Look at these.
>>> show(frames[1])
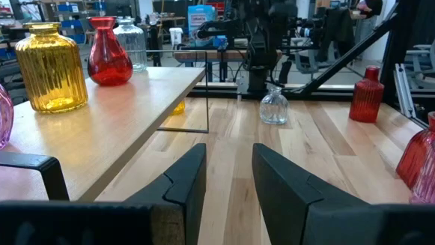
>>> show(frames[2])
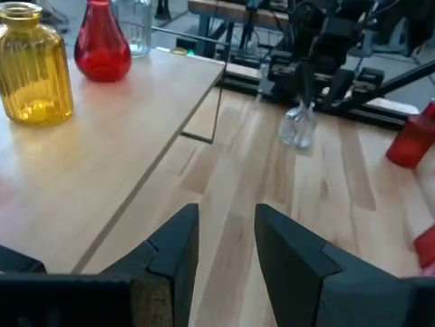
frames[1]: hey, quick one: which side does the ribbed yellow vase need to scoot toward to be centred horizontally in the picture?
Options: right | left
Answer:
right
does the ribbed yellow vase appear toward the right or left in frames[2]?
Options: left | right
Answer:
left
